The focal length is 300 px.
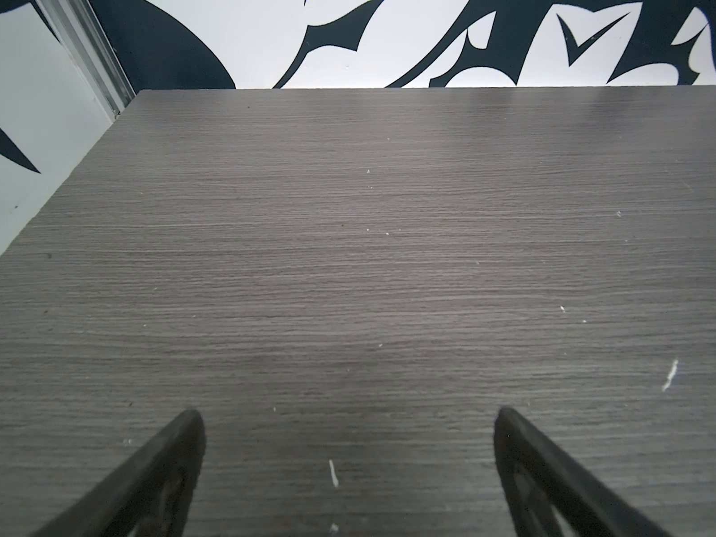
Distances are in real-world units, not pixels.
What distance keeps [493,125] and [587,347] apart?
0.783 feet

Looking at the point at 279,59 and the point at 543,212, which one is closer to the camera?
the point at 543,212

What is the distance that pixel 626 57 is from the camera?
0.40 meters

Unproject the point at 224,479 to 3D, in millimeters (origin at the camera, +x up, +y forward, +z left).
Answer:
(-90, 139, 62)

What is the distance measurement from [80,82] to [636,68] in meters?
0.72

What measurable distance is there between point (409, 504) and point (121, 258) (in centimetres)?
23.5

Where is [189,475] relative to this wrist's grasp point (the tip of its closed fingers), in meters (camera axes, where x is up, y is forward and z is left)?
(-0.011, -0.006, 0.046)

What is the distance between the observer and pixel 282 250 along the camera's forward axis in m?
0.22

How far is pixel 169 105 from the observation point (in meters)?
0.35

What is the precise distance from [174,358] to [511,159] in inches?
12.50

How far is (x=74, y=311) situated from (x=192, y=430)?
0.540ft

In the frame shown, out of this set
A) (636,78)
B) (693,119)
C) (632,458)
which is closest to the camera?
(632,458)

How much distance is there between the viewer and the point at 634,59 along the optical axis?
0.40 metres

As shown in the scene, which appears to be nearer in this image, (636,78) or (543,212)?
(543,212)

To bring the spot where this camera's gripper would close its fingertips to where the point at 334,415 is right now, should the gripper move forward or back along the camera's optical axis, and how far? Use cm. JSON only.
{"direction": "forward", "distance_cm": 6.0}

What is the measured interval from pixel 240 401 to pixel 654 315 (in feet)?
0.82

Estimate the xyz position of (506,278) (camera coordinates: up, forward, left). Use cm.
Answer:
(-0.6, 20.9, -10.0)

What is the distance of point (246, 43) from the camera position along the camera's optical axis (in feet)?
1.20

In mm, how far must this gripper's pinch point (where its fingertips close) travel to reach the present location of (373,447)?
63

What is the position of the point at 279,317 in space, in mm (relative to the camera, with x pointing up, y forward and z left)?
(-29, 188, 49)

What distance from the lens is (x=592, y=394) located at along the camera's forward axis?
166mm

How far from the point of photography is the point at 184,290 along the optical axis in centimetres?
19.8

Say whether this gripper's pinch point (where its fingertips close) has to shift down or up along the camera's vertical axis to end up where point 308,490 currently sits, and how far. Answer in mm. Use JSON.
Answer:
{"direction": "down", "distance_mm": 46}

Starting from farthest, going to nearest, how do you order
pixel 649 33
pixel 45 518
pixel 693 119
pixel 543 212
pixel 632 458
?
1. pixel 649 33
2. pixel 693 119
3. pixel 543 212
4. pixel 632 458
5. pixel 45 518

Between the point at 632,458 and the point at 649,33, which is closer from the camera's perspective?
the point at 632,458

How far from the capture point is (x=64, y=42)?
32.4 cm

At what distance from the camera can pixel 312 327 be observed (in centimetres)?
18.4
